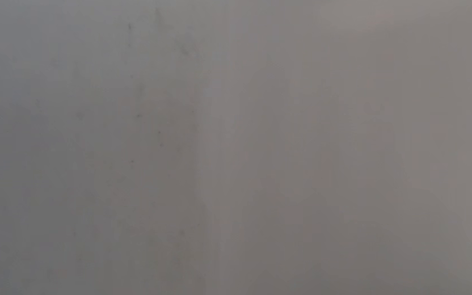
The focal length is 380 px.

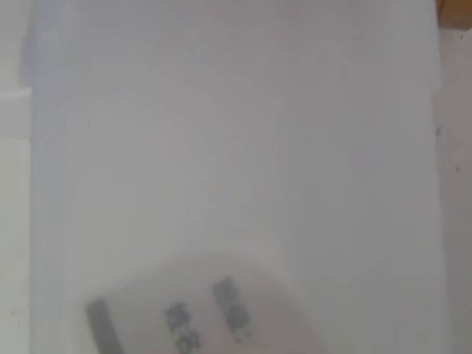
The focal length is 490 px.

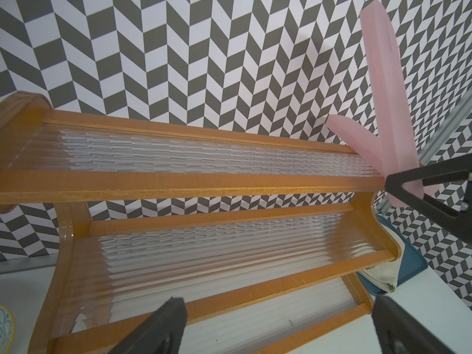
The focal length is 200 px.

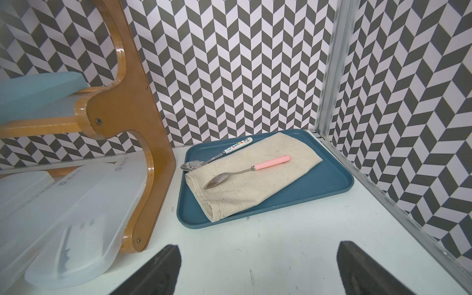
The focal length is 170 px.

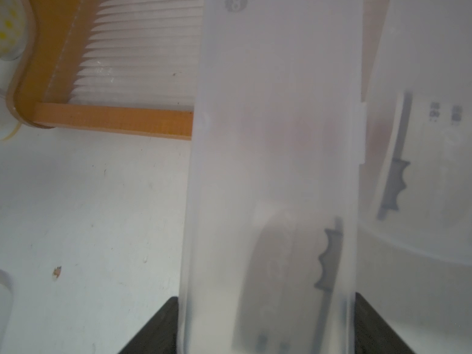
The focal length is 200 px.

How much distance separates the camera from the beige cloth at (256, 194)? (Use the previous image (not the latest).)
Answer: 280 millimeters
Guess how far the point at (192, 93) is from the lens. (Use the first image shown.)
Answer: 107 millimeters
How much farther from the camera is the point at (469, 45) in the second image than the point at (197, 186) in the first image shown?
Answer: 61 millimeters
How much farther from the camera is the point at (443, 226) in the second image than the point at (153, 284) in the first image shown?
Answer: 47 millimeters
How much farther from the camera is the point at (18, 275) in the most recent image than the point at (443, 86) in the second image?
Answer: 35 millimeters
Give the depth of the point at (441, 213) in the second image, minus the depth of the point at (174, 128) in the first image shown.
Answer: 48 millimeters
